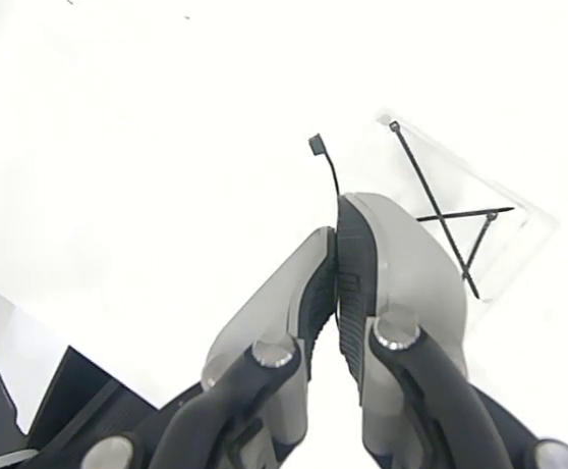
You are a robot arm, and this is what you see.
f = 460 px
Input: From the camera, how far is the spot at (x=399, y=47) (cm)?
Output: 22.5
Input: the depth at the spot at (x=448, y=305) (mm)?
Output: 97
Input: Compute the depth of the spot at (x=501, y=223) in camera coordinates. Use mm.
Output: 221
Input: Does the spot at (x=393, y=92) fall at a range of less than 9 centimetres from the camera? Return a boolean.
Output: false
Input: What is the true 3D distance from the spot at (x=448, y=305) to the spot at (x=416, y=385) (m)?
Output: 0.027
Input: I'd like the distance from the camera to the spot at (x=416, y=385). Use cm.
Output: 7.7
